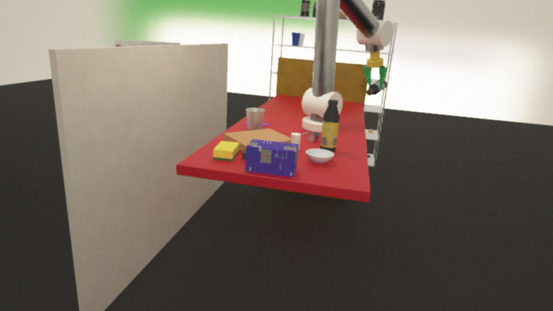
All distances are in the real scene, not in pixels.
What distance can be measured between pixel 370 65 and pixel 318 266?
3.016 ft

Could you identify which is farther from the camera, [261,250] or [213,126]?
[213,126]

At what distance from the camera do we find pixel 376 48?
5.117 feet

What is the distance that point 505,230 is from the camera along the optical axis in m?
2.04

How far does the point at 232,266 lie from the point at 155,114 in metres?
0.71

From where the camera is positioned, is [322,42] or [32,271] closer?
[322,42]

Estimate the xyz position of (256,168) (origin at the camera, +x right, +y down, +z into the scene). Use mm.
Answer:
(-52, 33, 945)

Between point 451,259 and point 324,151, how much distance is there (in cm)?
105.9

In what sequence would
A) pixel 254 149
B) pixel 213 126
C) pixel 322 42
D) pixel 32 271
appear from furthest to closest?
pixel 213 126 → pixel 32 271 → pixel 322 42 → pixel 254 149

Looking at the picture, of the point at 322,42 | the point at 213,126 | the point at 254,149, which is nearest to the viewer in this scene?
the point at 254,149

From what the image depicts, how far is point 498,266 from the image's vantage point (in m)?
1.70

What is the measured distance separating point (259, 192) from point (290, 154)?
1418 mm

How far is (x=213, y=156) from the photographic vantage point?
1.02m

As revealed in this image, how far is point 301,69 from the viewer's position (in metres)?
2.10

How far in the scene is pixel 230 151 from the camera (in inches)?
39.74

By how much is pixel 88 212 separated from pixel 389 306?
3.662ft

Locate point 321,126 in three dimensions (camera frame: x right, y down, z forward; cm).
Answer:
(16.8, -11.1, 136.6)

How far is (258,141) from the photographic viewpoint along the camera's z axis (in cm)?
98.0

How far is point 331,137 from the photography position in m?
1.14

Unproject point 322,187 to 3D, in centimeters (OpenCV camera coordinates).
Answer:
(11.4, 7.8, 90.3)

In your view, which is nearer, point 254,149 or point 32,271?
point 254,149

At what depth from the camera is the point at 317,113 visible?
1.38 m

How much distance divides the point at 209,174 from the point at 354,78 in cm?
134.5
